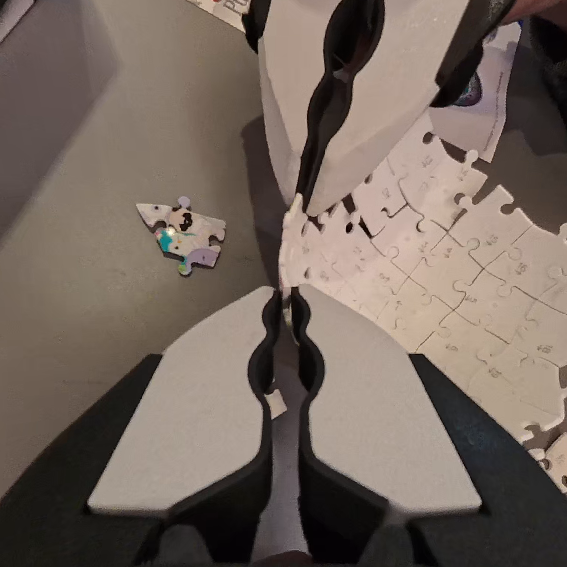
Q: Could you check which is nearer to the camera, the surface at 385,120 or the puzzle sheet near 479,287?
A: The surface at 385,120, I think.
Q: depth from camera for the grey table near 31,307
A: 6.5 inches.
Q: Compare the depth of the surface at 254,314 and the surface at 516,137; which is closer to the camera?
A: Should be the surface at 254,314.
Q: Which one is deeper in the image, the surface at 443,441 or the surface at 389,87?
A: The surface at 389,87 is further.
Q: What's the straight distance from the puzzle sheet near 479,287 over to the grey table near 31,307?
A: About 7.6 inches apart.
